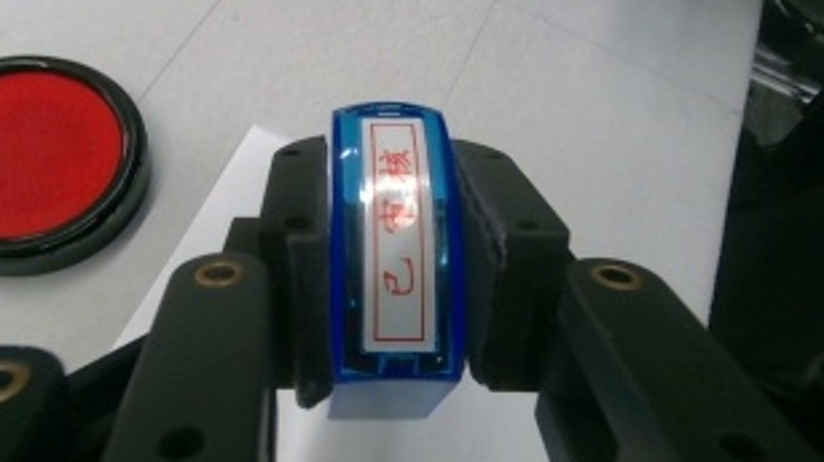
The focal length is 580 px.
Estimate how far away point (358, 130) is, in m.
0.089
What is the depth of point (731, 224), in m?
0.223
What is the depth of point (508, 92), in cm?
21.6
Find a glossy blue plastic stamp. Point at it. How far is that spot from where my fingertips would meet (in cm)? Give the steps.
Where the fingertips would meet: pixel (371, 219), depth ≈ 10.8 cm
Glossy blue plastic stamp: pixel (395, 197), depth ≈ 8.5 cm
Ahead = object depth − fingertip depth = 8.5 − 10.8 = -2.3 cm
Right of the fingertips ≈ 0.3 cm
Down from the fingertips ≈ -0.2 cm
Total distance = √(ahead² + right² + down²) = √((-2.3)² + 0.3² + (-0.2)²) = 2.3 cm
